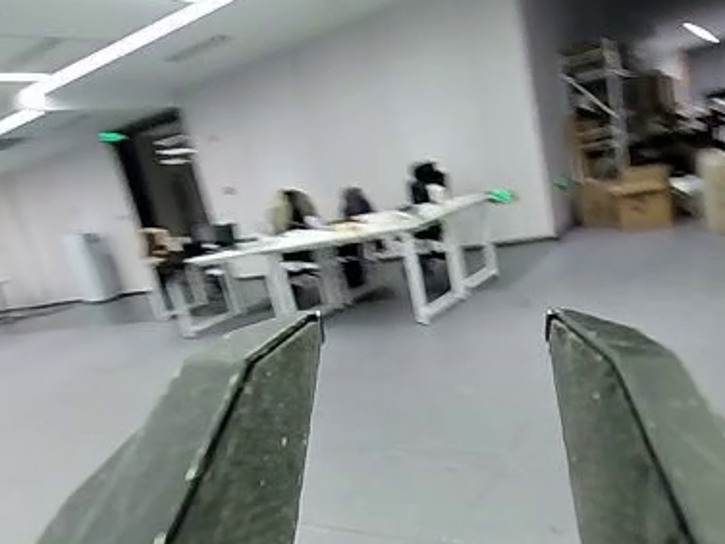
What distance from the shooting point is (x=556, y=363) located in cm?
9.0

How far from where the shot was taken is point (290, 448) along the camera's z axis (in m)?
0.084

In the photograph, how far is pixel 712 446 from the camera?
0.183 ft

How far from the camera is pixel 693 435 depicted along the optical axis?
0.189 feet

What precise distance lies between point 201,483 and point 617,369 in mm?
49

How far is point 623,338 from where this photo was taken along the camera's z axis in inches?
2.99

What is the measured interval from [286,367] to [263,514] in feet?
0.064

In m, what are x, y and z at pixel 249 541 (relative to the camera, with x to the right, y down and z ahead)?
(-0.013, 0.031, 0.069)

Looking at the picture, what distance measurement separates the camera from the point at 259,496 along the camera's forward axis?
7.2 centimetres

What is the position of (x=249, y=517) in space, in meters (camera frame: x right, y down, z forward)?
(-0.013, 0.029, 0.070)

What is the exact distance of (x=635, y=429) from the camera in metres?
0.061

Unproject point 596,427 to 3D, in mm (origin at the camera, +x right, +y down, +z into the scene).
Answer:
(30, 20, 71)

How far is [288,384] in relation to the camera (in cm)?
8.4

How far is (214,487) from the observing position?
63 mm
